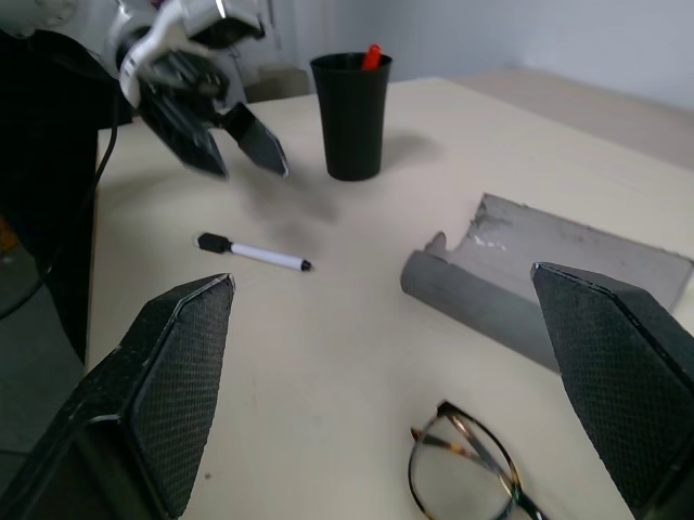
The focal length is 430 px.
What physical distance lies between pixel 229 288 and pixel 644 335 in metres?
0.082

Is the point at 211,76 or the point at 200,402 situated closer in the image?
the point at 200,402

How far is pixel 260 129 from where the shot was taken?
12.72 inches

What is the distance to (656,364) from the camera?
0.063 meters

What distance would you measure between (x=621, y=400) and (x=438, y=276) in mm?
213

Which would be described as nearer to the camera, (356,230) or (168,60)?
(168,60)

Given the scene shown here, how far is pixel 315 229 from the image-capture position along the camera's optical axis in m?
0.378

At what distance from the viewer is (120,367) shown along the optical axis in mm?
62

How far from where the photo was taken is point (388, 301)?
302 millimetres

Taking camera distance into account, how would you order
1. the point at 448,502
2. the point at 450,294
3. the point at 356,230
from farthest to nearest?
the point at 356,230
the point at 450,294
the point at 448,502

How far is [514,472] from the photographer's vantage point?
0.180 m

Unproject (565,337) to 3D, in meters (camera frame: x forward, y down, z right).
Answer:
(0.088, 0.016, 0.046)

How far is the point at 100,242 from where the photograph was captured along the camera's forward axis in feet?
1.240

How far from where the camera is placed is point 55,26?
12.59 inches

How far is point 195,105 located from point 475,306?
0.239 m

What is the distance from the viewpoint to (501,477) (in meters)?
0.198

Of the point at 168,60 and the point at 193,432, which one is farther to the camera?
the point at 168,60

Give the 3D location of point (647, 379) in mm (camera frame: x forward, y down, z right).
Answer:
(64, 18, 46)

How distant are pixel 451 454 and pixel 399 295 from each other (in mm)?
122

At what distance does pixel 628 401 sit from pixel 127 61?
0.332m

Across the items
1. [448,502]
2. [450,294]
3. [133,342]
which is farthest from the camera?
[450,294]

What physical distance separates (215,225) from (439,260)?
0.211 m

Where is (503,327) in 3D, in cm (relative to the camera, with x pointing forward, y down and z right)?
(26.0, 4.0, 9.7)
